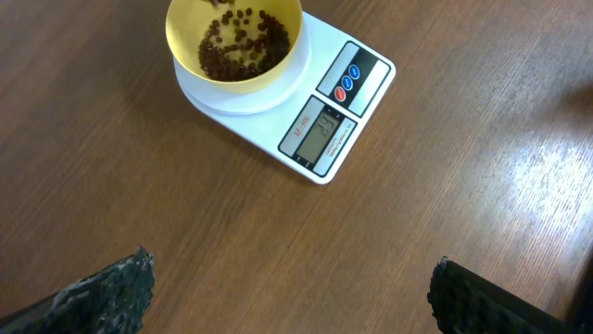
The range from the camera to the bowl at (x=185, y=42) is 281 millimetres.
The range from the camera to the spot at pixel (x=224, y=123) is 306 millimetres.
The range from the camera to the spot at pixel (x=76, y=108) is 343 millimetres.
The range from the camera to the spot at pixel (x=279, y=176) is 315 millimetres.
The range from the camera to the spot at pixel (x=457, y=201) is 302 millimetres.
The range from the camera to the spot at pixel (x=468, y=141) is 314 millimetres.
